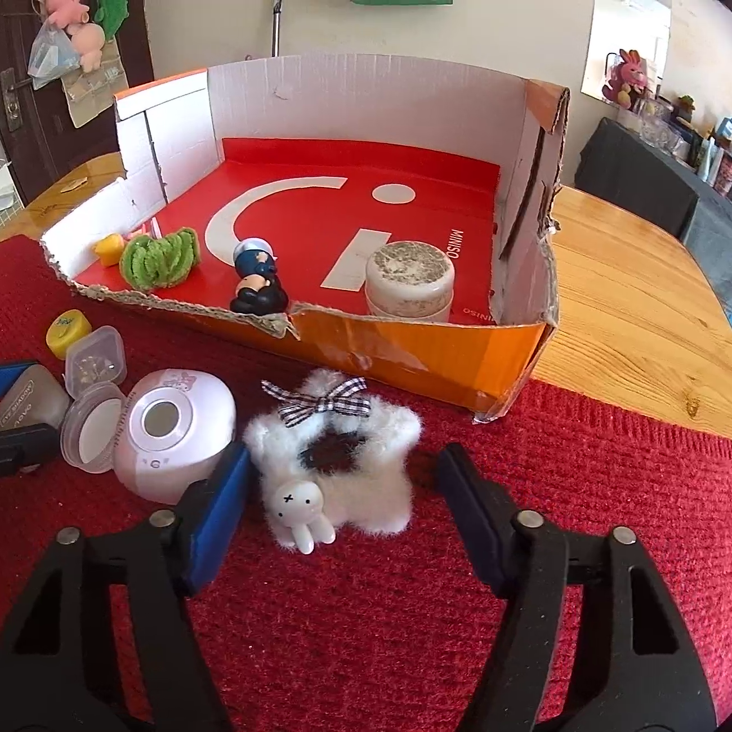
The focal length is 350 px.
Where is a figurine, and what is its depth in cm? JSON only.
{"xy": [259, 281], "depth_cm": 14.1}
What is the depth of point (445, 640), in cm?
8.2
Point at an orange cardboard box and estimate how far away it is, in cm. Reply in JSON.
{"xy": [402, 343], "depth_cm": 9.6}
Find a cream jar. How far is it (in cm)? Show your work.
Location: (411, 281)
Opposite edges: (365, 276), (454, 284)
Size in the image = √((454 − 365)² + (284 − 276)²) = 89 px
True size ≈ 3.3 cm
Depth = focal length × true size ÷ size in the image = 350 × 3.3 ÷ 89 = 13.0 cm
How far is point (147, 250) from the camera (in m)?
0.154
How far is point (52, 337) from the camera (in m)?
0.150
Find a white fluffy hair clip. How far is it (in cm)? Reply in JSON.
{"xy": [340, 479], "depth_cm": 11.0}
